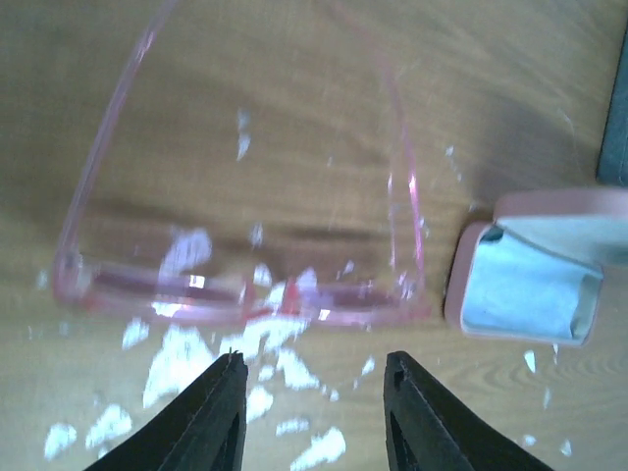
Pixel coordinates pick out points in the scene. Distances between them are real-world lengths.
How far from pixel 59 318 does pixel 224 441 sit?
0.311ft

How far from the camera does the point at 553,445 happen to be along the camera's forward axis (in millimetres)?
328

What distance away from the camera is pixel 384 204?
0.204m

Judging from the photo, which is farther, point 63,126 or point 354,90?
point 354,90

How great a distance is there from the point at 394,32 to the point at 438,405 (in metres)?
0.186

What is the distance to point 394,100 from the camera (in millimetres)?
199

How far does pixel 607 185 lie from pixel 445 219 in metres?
0.179

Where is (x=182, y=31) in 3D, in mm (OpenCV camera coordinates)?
(-50, -80, 146)

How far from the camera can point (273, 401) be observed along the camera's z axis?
7.35 inches

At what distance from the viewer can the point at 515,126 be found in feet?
0.816

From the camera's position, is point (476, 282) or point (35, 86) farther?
point (476, 282)

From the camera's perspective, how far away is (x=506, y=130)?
0.245 m

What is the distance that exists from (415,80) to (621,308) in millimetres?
319

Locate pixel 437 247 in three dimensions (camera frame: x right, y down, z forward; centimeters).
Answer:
(7.4, 0.5, 22.8)

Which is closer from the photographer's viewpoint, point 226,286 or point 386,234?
point 226,286

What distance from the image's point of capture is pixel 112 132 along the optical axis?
139 mm

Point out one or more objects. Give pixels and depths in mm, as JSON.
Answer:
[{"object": "pink case", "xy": [458, 295], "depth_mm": 227}, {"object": "pink sunglasses", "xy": [343, 317], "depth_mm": 201}, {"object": "light blue cloth", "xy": [530, 289], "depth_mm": 274}, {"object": "wooden table", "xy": [295, 98], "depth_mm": 172}]

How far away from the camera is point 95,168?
13.8cm
